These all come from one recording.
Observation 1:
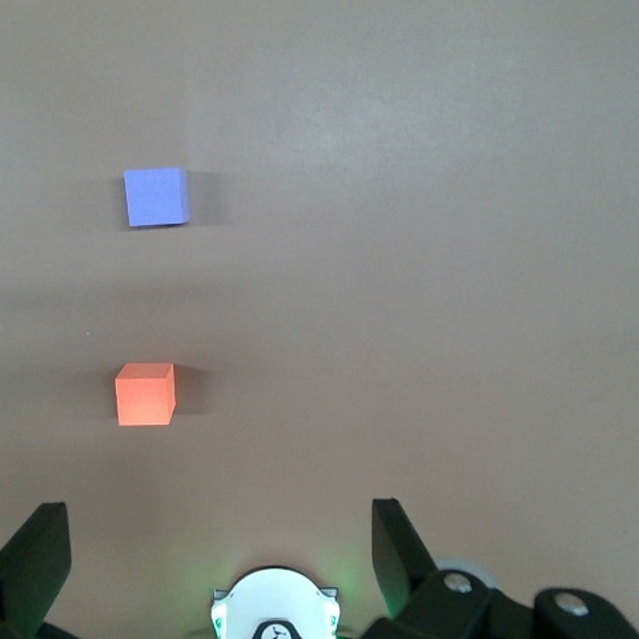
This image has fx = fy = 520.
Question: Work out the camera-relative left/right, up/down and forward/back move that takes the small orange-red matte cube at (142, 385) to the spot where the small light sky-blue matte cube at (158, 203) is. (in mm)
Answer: 27 millimetres right, 208 millimetres up and 42 millimetres back

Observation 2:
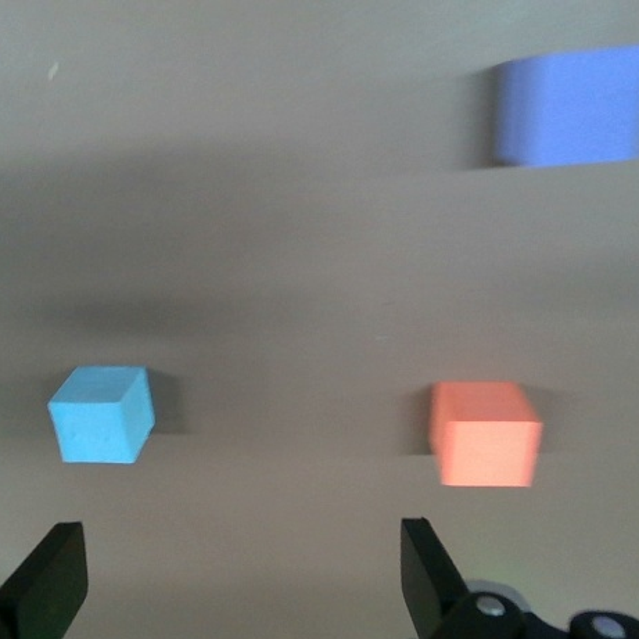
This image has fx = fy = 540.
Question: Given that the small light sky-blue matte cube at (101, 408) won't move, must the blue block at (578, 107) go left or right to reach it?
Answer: left

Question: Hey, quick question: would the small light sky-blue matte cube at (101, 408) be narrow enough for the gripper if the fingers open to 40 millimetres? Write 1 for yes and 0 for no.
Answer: 0

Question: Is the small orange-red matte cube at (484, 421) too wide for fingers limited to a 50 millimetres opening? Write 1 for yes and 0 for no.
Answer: 1

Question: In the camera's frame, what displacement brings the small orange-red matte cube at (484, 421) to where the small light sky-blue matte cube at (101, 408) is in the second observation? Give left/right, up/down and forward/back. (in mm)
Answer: 293 millimetres left, 7 millimetres up and 22 millimetres forward

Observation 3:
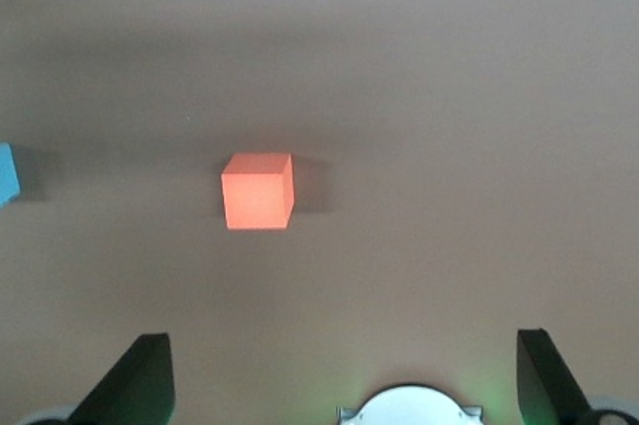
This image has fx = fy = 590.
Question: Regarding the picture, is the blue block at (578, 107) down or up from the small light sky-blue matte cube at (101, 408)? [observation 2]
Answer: up

